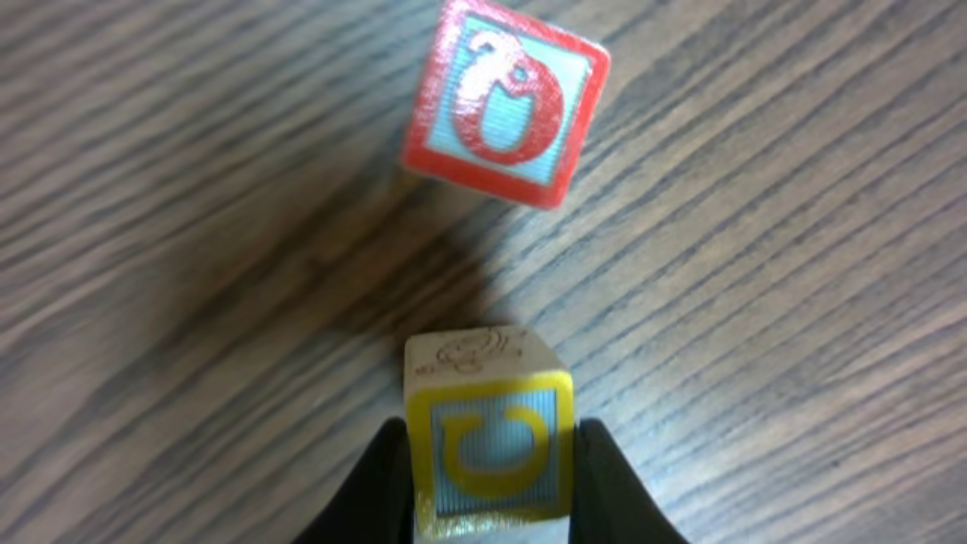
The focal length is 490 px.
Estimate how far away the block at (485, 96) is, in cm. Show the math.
True size ≈ 2.9 cm
Opposite edges: (423, 77), (586, 128)
Apparent size = √((586 − 423)² + (128 − 77)²) = 171 px
Depth = focal length × true size ÷ apparent size = 490 × 2.9 ÷ 171 = 8.3 cm
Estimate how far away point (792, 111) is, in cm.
12.2
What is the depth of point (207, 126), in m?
0.105
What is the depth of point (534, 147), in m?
0.085
